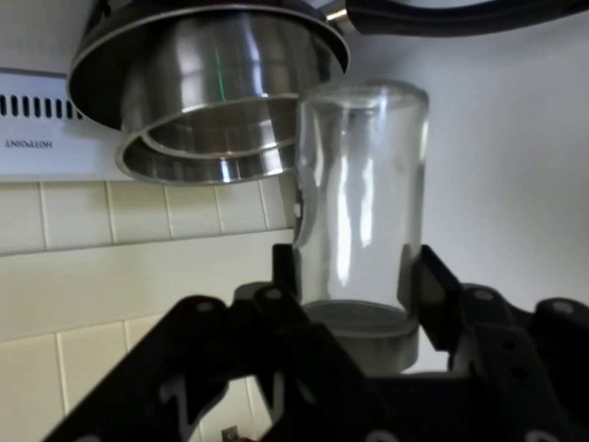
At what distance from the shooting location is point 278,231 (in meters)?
0.751

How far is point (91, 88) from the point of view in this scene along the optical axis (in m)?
0.393

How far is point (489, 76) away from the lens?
0.452 meters

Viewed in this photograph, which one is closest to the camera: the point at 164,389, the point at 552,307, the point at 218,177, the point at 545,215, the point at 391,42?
the point at 164,389

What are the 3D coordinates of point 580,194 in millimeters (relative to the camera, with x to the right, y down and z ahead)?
(241, -23, 398)

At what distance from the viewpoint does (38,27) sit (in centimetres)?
40.5

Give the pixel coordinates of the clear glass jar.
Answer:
(360, 196)

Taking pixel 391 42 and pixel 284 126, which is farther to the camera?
pixel 391 42

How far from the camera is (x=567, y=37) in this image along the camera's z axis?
0.393m

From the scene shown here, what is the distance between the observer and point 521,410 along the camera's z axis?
0.078 metres

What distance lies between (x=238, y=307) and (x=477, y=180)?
409mm

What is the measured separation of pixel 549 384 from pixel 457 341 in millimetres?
40

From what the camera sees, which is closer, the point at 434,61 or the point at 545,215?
the point at 545,215

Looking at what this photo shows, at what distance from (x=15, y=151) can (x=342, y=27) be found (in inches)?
14.34

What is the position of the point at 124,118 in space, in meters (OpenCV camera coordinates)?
(-0.132, -0.080, 0.343)

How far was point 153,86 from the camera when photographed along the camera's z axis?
31.9 cm

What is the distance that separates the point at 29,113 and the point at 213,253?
1.008 feet

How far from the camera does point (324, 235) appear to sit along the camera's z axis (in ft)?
0.486
